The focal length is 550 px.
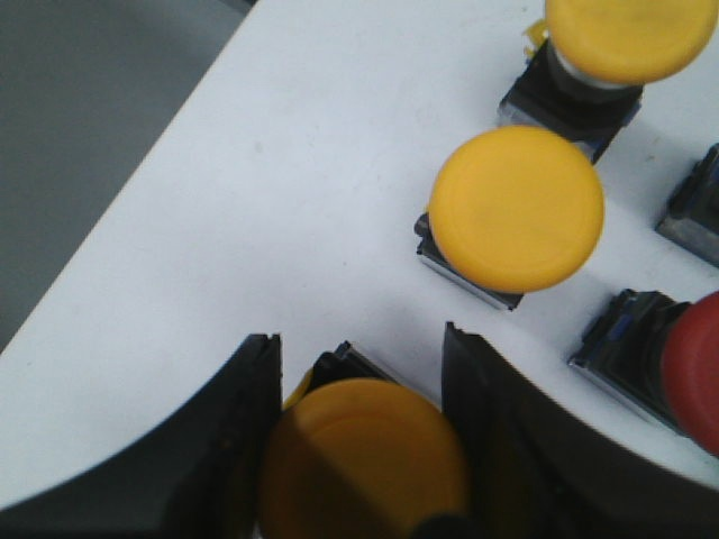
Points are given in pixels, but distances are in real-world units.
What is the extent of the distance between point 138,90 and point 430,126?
1.007 m

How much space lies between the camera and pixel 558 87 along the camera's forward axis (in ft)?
0.502

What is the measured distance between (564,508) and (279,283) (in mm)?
147

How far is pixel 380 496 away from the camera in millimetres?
97

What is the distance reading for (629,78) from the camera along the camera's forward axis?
0.127 meters

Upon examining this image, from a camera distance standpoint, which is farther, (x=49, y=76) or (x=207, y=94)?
(x=49, y=76)

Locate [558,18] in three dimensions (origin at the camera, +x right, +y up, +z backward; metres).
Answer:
(0.046, 0.052, -0.128)

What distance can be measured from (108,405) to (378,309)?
0.105 metres

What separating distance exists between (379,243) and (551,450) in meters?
0.130

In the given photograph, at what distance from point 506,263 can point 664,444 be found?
109 mm

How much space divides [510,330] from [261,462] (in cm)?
11.4

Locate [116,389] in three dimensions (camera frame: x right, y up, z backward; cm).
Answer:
(-9.0, -5.3, -20.4)

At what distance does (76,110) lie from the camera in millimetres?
1076

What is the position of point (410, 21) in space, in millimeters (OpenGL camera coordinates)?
(19, 85, -212)

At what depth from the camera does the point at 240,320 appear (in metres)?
0.203

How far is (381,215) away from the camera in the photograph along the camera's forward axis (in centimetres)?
20.3

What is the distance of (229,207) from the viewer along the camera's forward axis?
21.0cm

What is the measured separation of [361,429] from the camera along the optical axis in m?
0.101

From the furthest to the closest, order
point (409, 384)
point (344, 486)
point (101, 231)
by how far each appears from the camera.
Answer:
point (101, 231) → point (409, 384) → point (344, 486)

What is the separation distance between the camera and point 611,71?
0.127m

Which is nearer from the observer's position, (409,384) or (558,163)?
(558,163)

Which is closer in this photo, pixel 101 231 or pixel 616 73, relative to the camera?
pixel 616 73

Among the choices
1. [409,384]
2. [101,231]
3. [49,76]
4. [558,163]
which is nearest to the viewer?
[558,163]
